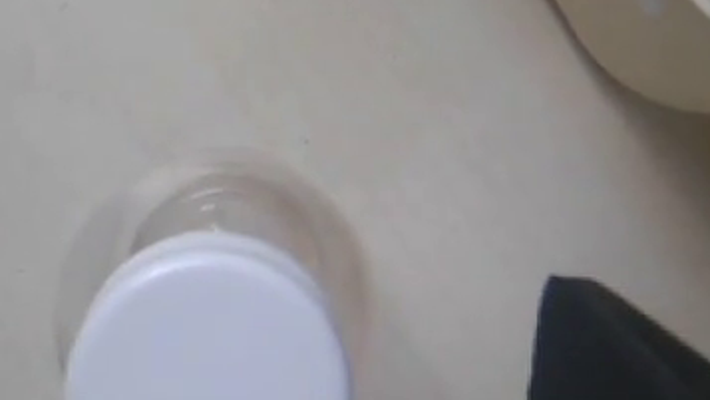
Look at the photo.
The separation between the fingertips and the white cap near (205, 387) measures 13 mm.
